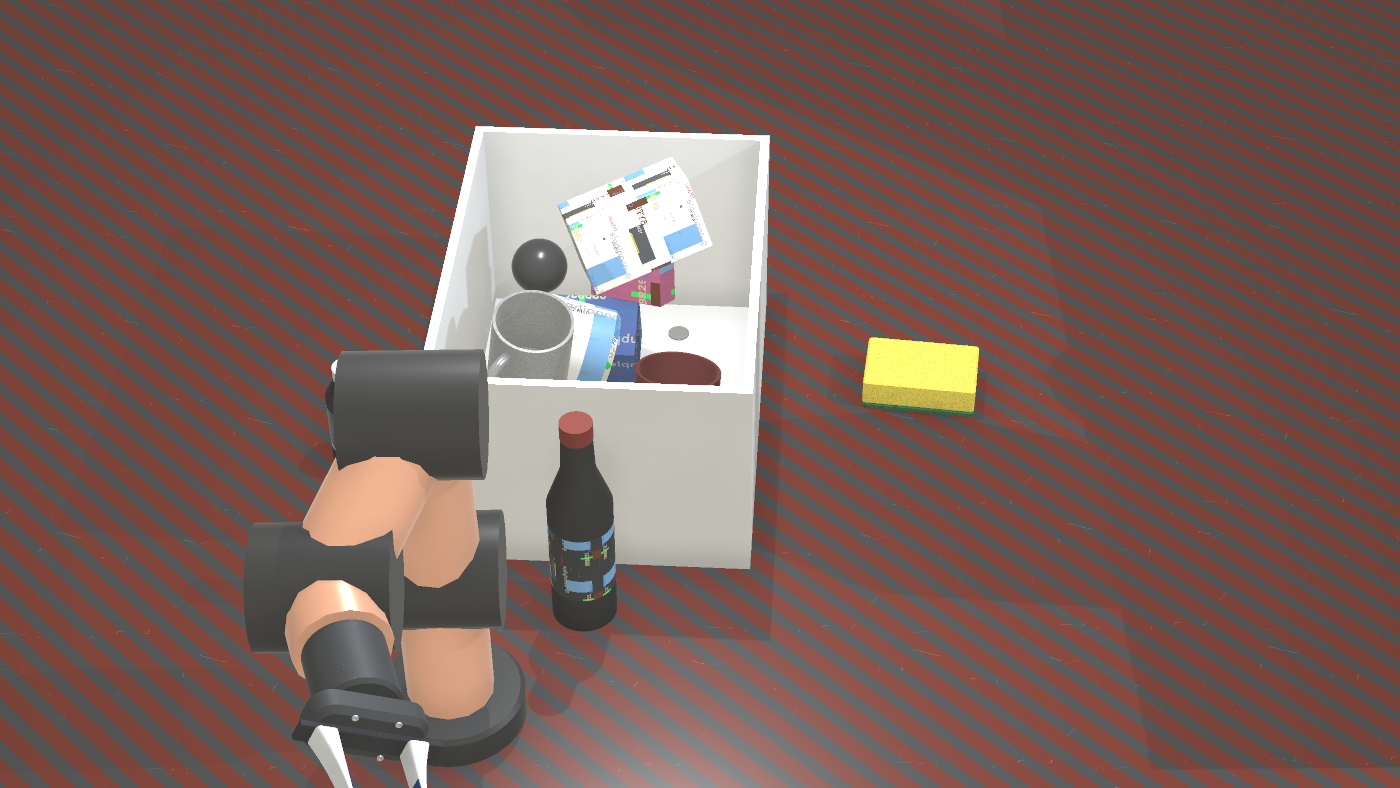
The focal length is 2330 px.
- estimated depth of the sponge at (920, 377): 7.8 feet
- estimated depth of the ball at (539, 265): 7.7 feet
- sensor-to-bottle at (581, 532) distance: 6.8 feet
